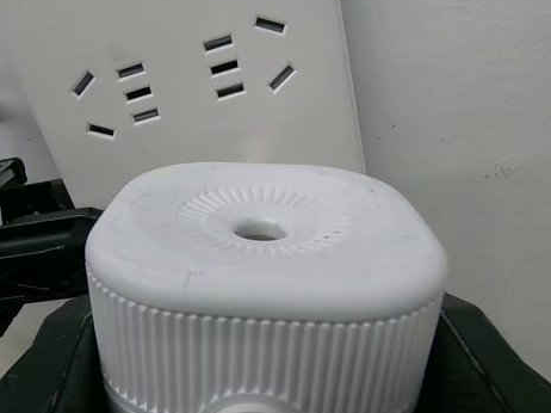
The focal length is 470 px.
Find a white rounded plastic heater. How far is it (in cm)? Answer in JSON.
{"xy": [268, 296], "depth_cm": 6.0}
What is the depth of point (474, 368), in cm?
6.6
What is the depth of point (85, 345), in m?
0.074
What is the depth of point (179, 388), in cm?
6.6
